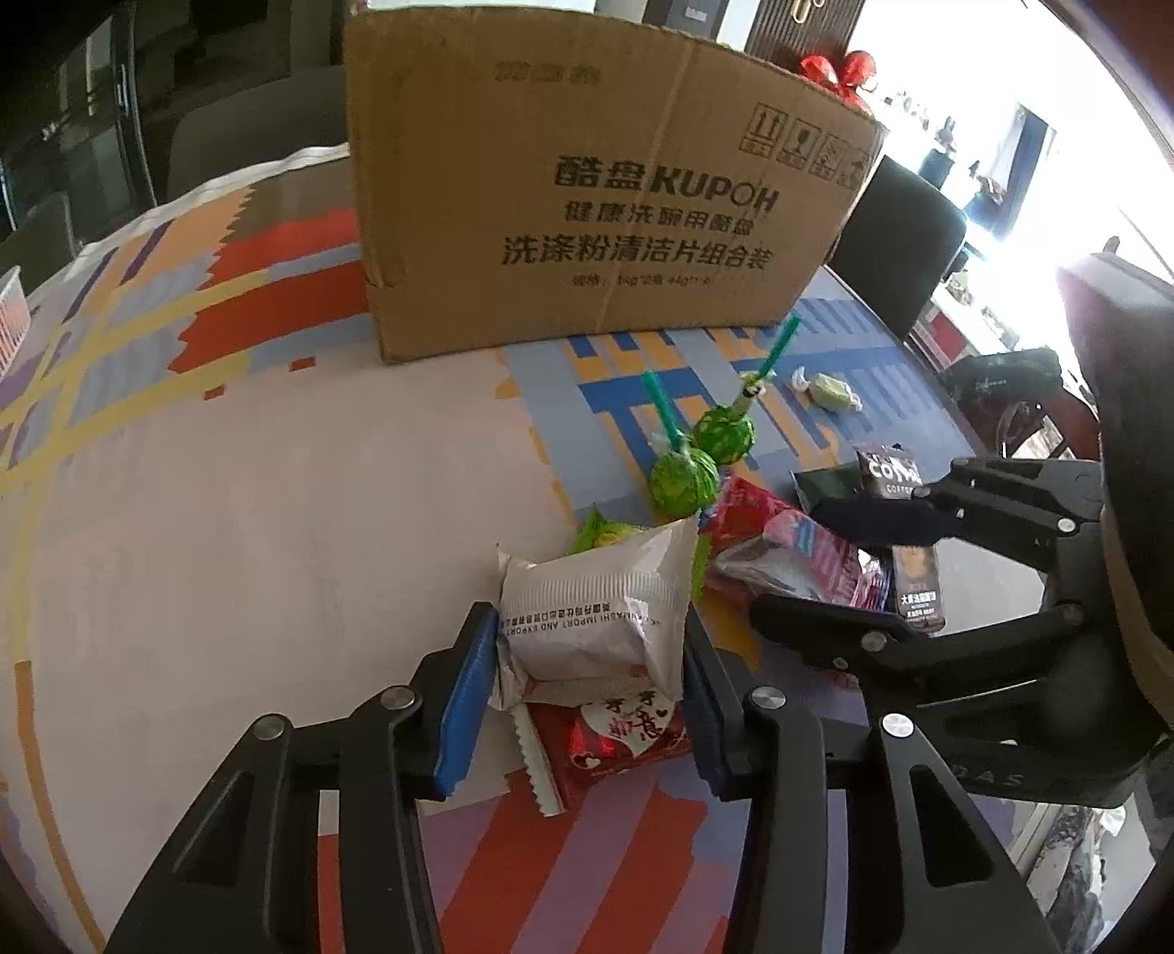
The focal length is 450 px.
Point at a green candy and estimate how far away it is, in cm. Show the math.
Pixel: (682, 481)
Opposite edges: (652, 497), (715, 465)
Span in pixels = √((715 − 652)² + (497 − 465)²) = 71 px
Actual span ≈ 2.5 cm
Depth = focal length × actual span / span in pixels = 450 × 2.5 / 71 = 15.8 cm
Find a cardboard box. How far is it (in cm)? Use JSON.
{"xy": [556, 173], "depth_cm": 12.4}
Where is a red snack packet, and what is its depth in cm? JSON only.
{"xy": [596, 740], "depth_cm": 10.7}
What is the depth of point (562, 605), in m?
0.11
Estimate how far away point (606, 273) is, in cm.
17.5
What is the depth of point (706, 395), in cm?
20.5
